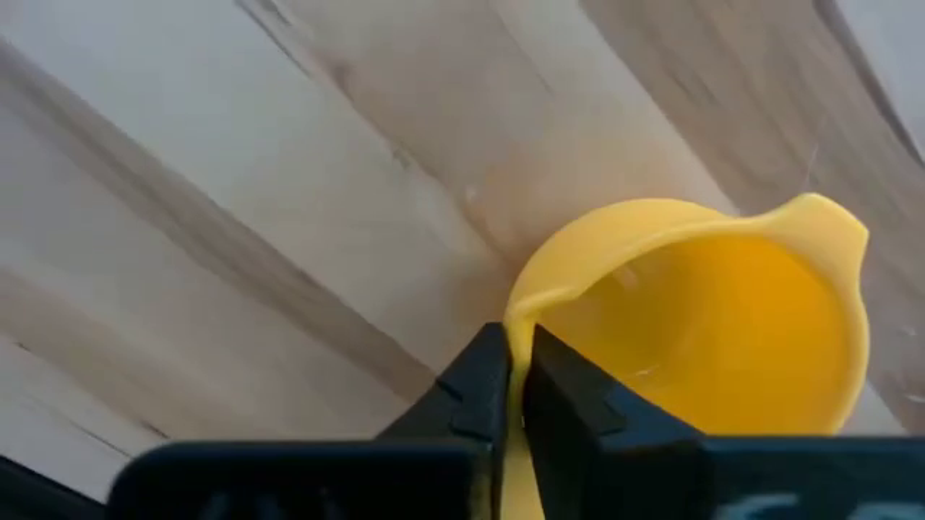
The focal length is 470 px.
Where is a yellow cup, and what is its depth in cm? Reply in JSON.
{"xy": [701, 298], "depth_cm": 12.5}
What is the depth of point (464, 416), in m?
0.06
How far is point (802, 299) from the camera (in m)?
0.10
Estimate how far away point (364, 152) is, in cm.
10.7
